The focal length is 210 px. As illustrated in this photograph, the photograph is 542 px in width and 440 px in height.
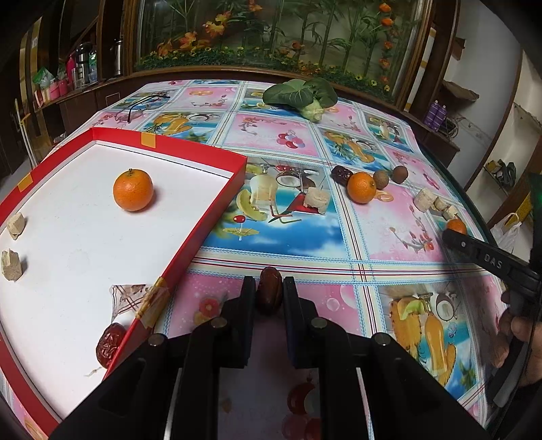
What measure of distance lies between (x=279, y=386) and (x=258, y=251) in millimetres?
91

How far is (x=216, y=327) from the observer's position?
0.07 m

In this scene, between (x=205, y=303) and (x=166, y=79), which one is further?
(x=166, y=79)

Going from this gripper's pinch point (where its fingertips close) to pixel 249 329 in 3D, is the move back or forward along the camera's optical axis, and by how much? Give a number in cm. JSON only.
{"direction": "back", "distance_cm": 5.4}

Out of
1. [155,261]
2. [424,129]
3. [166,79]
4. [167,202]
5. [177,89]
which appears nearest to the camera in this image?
[155,261]

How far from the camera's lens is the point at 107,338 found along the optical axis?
7.0 centimetres

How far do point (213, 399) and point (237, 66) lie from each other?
1313mm

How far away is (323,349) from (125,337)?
8.4cm

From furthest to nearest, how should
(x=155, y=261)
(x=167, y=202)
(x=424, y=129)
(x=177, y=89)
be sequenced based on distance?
1. (x=424, y=129)
2. (x=177, y=89)
3. (x=167, y=202)
4. (x=155, y=261)

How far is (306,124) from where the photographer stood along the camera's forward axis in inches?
13.03

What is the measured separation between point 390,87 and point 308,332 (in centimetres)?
151.0

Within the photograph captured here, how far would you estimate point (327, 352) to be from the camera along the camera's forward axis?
5.9cm

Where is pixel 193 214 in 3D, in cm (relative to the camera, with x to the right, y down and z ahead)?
(-5.8, -1.2, 15.5)

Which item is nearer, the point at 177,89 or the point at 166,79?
the point at 177,89

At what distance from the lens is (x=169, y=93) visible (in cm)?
37.0

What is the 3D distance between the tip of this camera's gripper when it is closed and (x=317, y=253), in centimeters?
4.7

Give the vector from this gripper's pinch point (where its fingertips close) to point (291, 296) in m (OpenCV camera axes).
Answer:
(0.011, -0.002, -0.033)

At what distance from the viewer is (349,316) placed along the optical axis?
4.89 inches

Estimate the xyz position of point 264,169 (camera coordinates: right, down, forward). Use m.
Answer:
(-0.005, -0.063, 0.214)

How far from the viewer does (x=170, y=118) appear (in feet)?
0.93

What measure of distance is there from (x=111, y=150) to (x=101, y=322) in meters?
0.22

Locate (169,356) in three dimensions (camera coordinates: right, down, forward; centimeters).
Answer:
(-3.7, 4.7, 6.0)

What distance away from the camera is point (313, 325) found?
0.07 m

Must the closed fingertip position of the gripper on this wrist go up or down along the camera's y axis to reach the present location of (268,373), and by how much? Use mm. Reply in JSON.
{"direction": "down", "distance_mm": 44}

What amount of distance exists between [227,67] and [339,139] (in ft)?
3.23

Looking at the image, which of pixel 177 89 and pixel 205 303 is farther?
pixel 177 89

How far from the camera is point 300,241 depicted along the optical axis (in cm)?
15.9
